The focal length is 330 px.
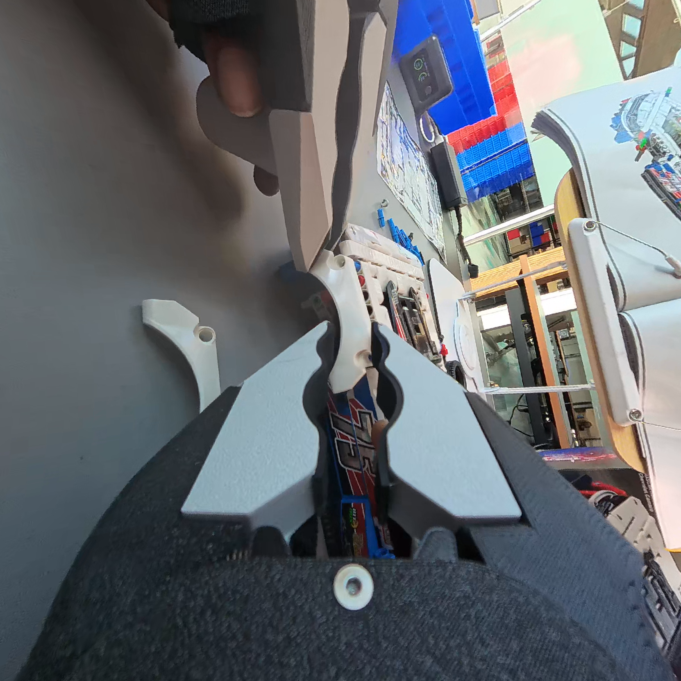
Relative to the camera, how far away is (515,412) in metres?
3.99

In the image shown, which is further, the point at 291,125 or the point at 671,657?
the point at 671,657

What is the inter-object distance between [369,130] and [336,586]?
0.17m

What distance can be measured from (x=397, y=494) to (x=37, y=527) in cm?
9.3

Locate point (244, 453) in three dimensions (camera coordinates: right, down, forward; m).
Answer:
(-0.022, 0.026, 0.075)

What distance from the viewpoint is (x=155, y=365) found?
121 millimetres

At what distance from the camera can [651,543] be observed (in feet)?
1.19

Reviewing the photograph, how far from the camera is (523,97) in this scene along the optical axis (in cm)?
396.6

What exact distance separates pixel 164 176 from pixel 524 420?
4213mm

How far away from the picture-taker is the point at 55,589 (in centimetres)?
8.6

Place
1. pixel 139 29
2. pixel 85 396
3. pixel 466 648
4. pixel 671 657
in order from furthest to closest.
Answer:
pixel 671 657
pixel 139 29
pixel 85 396
pixel 466 648

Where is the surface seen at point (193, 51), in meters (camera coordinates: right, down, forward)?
(-0.052, -0.103, 0.126)

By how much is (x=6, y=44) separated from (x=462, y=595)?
0.19 meters

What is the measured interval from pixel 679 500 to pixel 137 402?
48.2cm

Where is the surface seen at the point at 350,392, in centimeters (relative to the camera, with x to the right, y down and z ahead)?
(0.5, 2.7, 16.4)

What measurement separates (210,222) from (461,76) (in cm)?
62.1

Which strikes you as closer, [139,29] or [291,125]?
[291,125]

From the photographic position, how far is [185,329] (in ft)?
0.40

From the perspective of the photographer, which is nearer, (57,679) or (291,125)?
(57,679)

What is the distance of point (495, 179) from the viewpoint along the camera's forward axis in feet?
14.68

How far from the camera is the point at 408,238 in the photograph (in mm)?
362

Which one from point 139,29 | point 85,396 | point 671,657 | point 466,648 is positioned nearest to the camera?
point 466,648

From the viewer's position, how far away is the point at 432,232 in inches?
17.87
